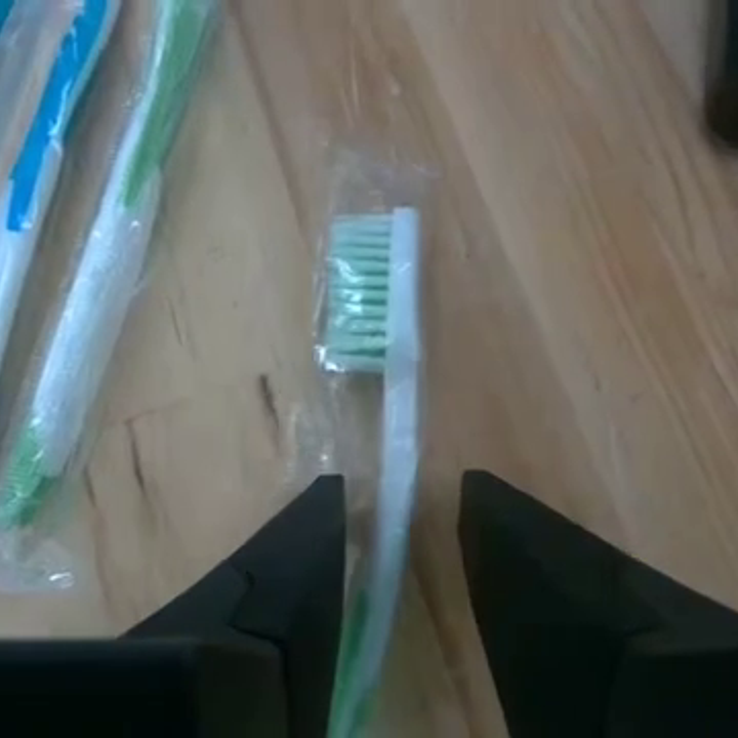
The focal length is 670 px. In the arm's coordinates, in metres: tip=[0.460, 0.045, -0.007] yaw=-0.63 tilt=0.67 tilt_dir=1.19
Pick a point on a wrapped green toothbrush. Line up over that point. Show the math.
Wrapped green toothbrush: pixel (376, 359)
Spot straight below the gripper: (410, 491)
Gap right in the picture ≈ -0.006 m
Gap up in the picture ≈ 0.023 m
Picture right, in the arm's axes = (cos(yaw), sin(yaw)) = (cos(-0.63), sin(-0.63)) = (0.808, -0.589)
Picture up, in the arm's axes = (-sin(yaw), cos(yaw)) = (0.589, 0.808)
Move = gap right × picture right + gap up × picture up = -0.006 × (0.808, -0.589) + 0.023 × (0.589, 0.808) = (0.009, 0.022) m
Goal = tip + move = (0.460, 0.045) + (0.009, 0.022) = (0.469, 0.067) m
Distance to move = √(0.009² + 0.022²) = 0.024 m
Lined up before moving (within 0.02 m)? 0.024 ≥ 0.02, so no
